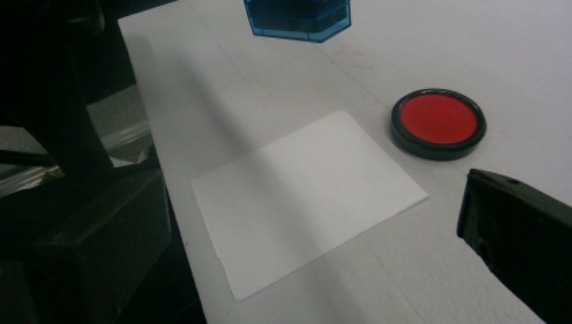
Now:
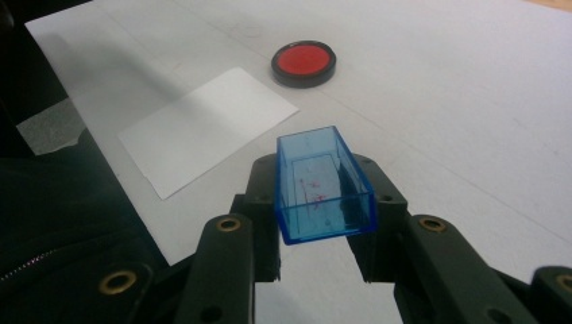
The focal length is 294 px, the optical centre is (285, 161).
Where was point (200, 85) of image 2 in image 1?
[294, 130]
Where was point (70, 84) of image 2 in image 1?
[149, 101]
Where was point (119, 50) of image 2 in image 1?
[204, 64]
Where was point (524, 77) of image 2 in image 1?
out of view
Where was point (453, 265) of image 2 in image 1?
on the gripper
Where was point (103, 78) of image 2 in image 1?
[183, 100]
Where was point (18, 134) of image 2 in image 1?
[95, 135]
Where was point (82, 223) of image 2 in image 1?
[138, 307]
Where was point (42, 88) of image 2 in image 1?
[126, 67]
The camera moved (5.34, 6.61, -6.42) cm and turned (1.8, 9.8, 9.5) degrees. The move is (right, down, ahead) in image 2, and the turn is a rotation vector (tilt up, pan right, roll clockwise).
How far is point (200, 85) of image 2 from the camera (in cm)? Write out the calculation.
Match in image 1: (294, 130)
Lens distortion: small
With the camera's turn undone = (294, 130) rotated by (-1.8, -9.8, -9.5) degrees = (239, 142)
Parallax in y = 142 − 85 = 57 px
Pixels from centre = 142 − 161 = -19 px
Depth = (focal length × move down − pixels from centre × move ahead) / parallax = (294 × 6.61 − (-19) × (-6.42)) / 57 = (1943.34 − 121.98) / 57 = 1821.36 / 57 = 32.0 cm
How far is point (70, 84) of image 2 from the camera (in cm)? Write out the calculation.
Match in image 1: (149, 101)
Lens distortion: small
With the camera's turn undone = (149, 101) rotated by (-1.8, -9.8, -9.5) degrees = (75, 135)
Parallax in y = 135 − 84 = 51 px
Pixels from centre = 135 − 161 = -26 px
Depth = (focal length × move down − pixels from centre × move ahead) / parallax = (294 × 6.61 − (-26) × (-6.42)) / 51 = (1943.34 − 166.92) / 51 = 1776.42 / 51 = 34.8 cm
